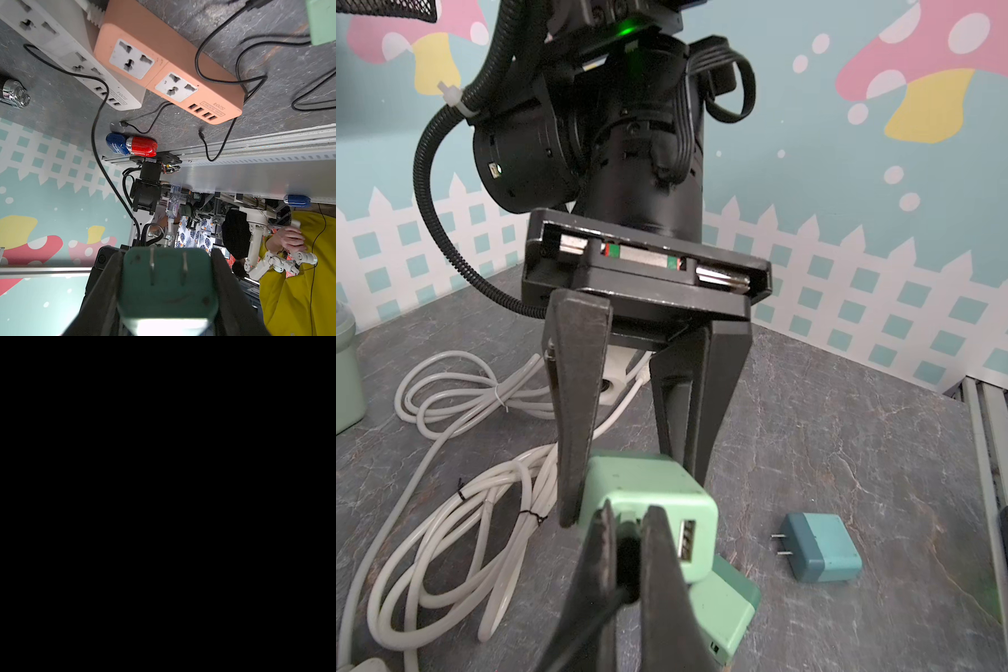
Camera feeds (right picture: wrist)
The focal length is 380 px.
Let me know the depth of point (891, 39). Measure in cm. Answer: About 44.2 cm from the camera.
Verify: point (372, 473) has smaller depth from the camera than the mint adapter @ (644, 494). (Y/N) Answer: N.
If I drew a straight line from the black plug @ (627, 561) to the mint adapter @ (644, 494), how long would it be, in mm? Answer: ~18 mm
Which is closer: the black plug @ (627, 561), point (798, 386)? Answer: The black plug @ (627, 561) sits closer.
